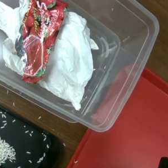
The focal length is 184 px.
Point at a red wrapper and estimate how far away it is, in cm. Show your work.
Pixel: (39, 39)
Endpoints: (21, 33), (53, 44)
Size in pixels = sqrt((53 - 21)**2 + (44 - 33)**2) = 34 px
Physical size ~ 5.0 cm
Distance = focal length * physical size / size in pixels = 184 * 5.0 / 34 = 27.1 cm
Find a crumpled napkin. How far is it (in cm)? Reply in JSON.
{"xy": [70, 63], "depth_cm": 30.2}
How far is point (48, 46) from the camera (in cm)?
27.9
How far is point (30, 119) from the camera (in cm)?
31.7
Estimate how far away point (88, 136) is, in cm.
34.2
